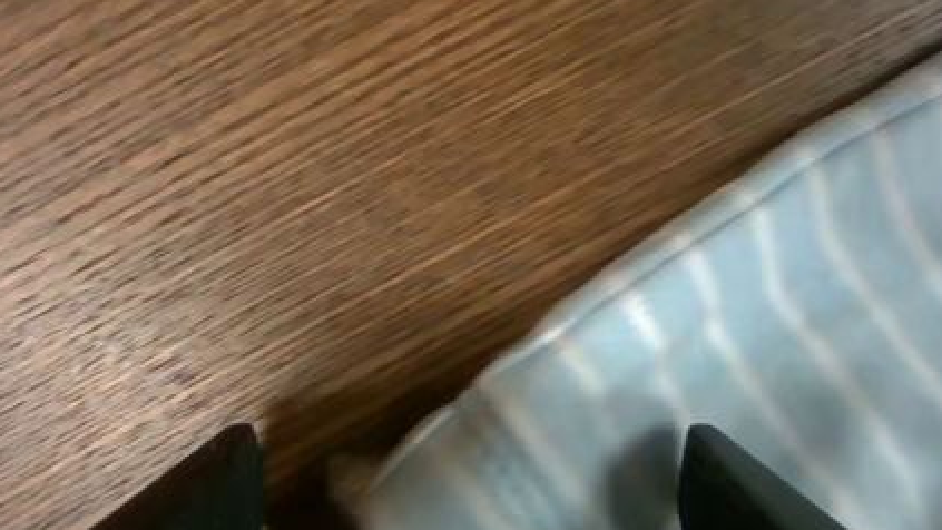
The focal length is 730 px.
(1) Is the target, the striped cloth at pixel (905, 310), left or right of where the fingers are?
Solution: right
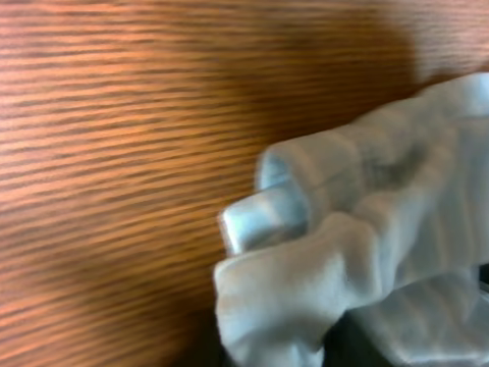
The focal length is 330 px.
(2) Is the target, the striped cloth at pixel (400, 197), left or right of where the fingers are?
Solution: right
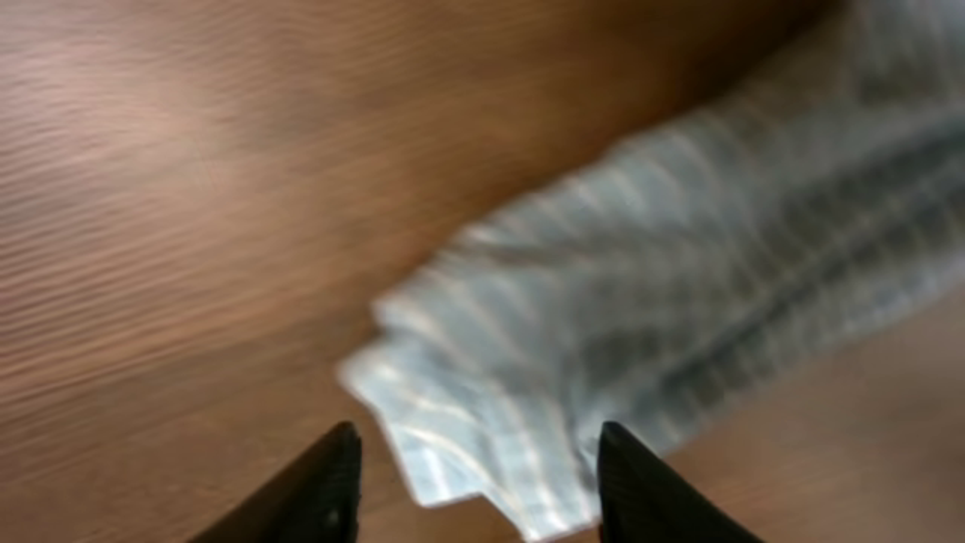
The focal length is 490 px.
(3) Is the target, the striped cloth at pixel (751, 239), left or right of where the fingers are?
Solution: right
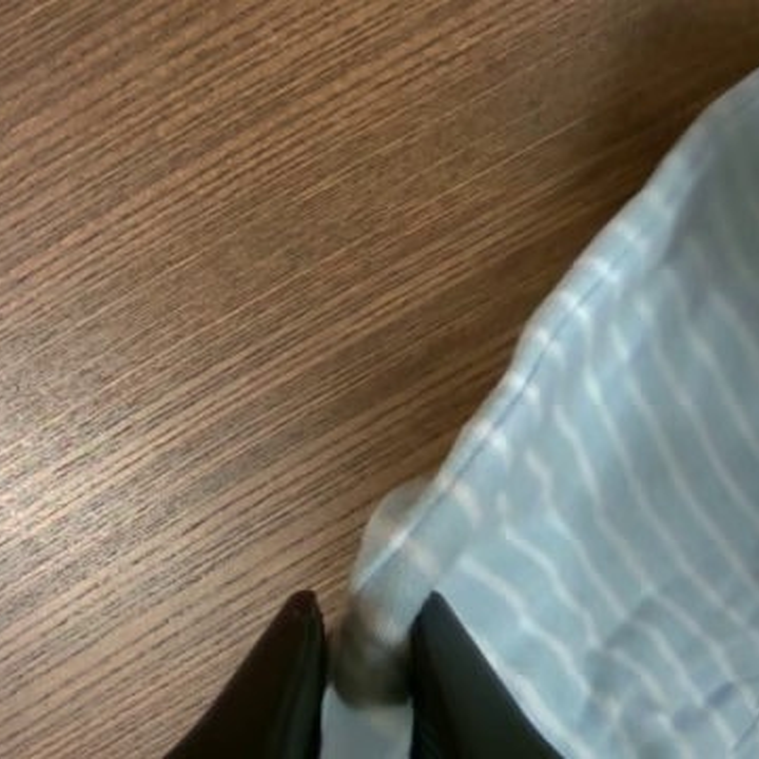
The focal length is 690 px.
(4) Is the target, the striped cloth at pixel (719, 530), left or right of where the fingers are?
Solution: right
